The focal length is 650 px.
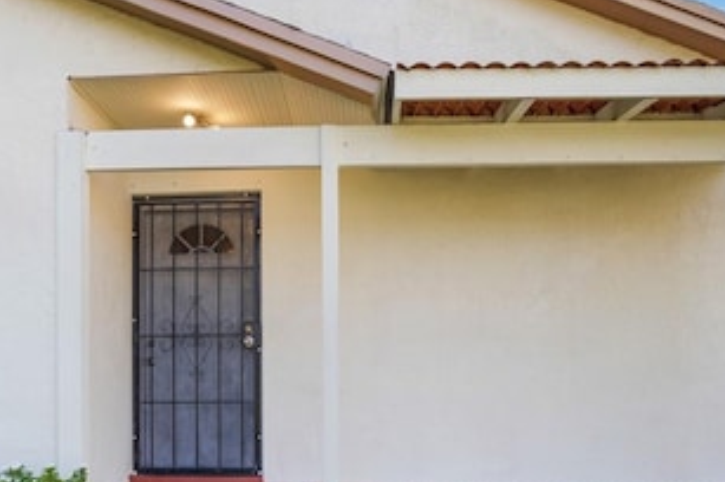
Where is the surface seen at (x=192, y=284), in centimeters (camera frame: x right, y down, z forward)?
(-154, 41, 580)

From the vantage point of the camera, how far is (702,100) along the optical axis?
4.43 metres

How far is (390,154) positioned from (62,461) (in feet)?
10.0

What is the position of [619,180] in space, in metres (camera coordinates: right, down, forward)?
(2.12, -0.45, 5.72)

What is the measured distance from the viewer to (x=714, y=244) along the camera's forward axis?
562 cm

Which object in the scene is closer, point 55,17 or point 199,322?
point 55,17

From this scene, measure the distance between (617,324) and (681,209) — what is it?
1.08 meters

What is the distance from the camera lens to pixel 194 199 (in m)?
5.88

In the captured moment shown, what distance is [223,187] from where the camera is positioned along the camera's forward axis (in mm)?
5840

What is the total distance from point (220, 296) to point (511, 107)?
2.92 metres

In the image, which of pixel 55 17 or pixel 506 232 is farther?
pixel 506 232

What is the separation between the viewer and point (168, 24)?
4.68 metres

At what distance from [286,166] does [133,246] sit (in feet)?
6.96

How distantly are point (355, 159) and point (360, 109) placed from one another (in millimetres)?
1087

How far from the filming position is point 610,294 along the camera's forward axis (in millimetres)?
5588

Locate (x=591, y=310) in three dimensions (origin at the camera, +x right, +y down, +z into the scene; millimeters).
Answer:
(1902, 616, 5573)

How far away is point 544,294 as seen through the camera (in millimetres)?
5596

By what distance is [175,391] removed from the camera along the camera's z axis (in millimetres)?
5646

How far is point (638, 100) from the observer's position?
4298 mm

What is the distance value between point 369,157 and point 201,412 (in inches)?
109
